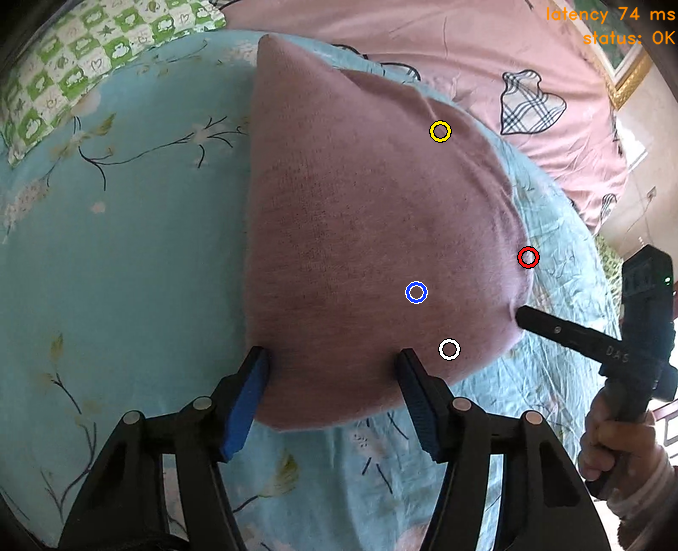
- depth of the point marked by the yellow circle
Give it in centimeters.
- 18.5 centimeters
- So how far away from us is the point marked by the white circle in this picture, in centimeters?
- 12.7 centimeters
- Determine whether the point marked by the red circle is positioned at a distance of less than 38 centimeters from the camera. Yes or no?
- yes
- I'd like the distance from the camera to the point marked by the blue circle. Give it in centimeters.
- 12.3 centimeters
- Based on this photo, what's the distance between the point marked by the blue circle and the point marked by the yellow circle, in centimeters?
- 15.8 centimeters
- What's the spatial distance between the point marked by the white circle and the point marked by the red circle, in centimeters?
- 12.4 centimeters
